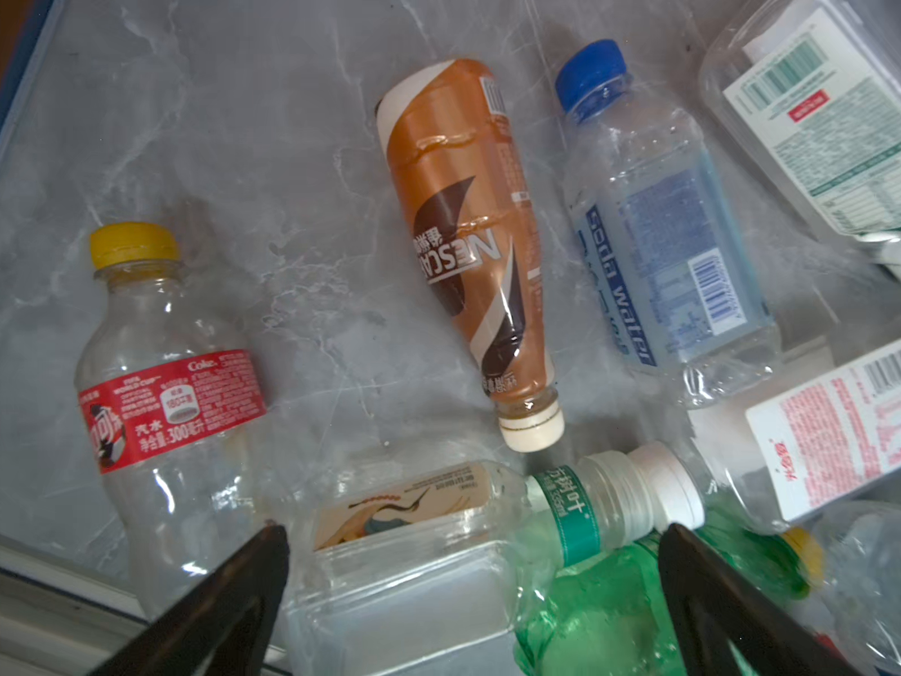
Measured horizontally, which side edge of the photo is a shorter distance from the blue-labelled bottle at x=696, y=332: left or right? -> right
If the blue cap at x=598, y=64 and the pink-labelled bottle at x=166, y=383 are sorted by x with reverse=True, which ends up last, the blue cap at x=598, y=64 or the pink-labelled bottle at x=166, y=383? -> the pink-labelled bottle
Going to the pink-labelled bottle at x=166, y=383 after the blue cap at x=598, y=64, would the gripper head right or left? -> left
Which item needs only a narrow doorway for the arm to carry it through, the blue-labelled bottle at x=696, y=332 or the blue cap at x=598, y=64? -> the blue cap
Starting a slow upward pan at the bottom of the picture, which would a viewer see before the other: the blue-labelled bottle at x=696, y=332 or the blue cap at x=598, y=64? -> the blue-labelled bottle
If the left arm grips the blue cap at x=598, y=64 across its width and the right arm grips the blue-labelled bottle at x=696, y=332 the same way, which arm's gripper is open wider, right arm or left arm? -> right arm
